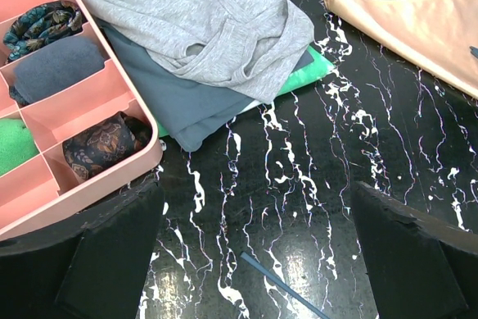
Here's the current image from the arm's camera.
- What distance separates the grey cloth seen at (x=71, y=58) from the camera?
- The z-distance from the camera to the grey cloth seen at (x=71, y=58) is 35.4 centimetres.
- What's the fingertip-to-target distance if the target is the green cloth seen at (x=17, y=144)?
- The green cloth seen at (x=17, y=144) lies roughly 30.8 centimetres from the fingertips.
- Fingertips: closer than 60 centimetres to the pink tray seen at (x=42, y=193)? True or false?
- True
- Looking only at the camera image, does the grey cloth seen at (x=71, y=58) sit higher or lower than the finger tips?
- The grey cloth seen at (x=71, y=58) is higher in the camera image.
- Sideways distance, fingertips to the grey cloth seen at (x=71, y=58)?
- The lateral move that lines the hand up with the grey cloth seen at (x=71, y=58) is 21.4 centimetres to the left.
